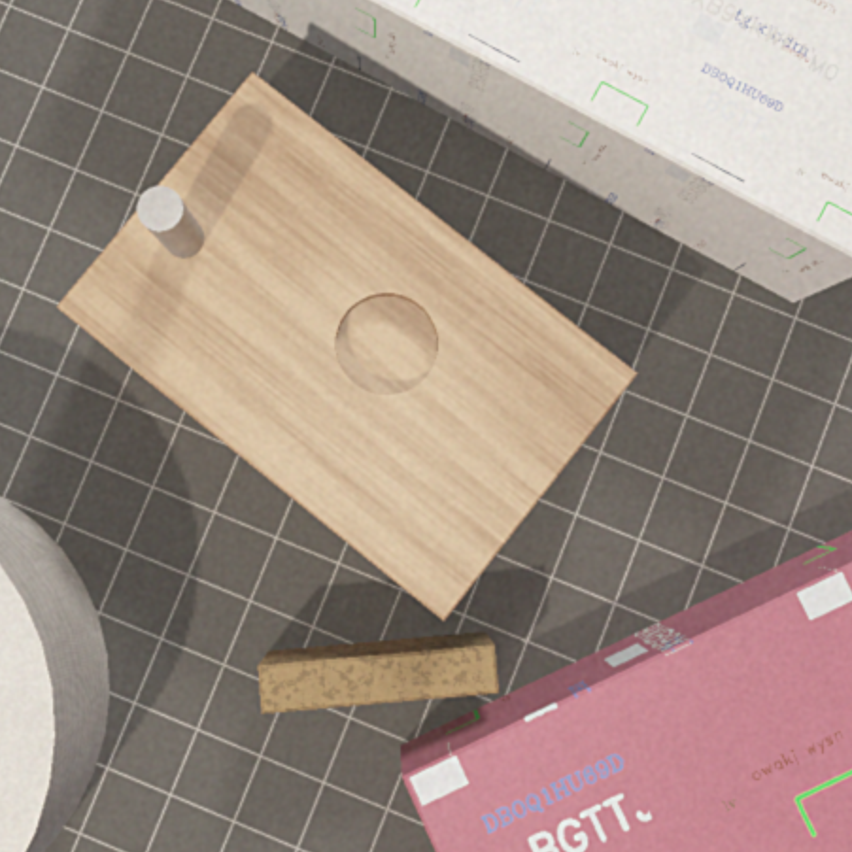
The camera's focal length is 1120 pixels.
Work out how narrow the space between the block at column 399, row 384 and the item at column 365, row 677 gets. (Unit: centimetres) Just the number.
0.8
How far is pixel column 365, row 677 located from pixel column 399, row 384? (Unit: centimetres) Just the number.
6.9
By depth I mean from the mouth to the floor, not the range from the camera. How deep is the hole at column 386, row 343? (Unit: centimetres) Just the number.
0.5
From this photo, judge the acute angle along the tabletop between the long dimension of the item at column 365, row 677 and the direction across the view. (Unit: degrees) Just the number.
5
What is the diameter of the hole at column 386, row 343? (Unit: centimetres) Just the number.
2.3
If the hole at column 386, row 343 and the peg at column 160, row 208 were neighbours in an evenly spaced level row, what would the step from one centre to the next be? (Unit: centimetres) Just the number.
5.2
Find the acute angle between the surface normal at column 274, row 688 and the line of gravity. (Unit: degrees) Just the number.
0
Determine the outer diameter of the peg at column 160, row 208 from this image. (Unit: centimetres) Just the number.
0.9
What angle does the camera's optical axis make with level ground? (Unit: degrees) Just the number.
86
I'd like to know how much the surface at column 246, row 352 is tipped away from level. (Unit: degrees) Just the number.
0
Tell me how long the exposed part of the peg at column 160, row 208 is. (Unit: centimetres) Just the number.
2.8
